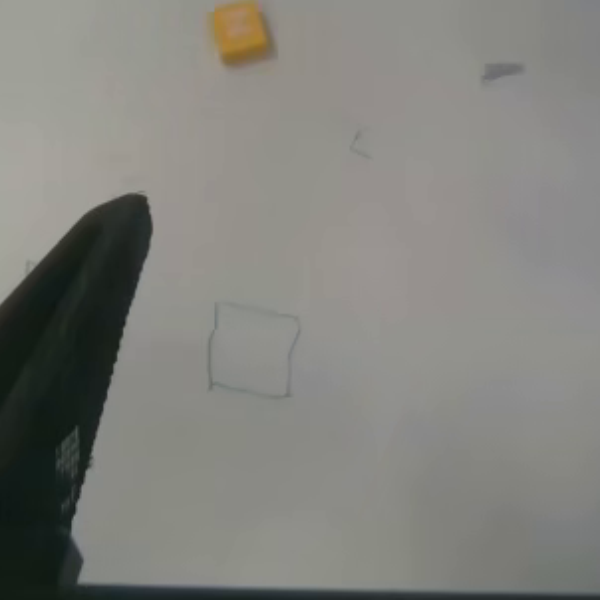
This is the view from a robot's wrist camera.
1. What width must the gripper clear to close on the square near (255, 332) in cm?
4.8cm
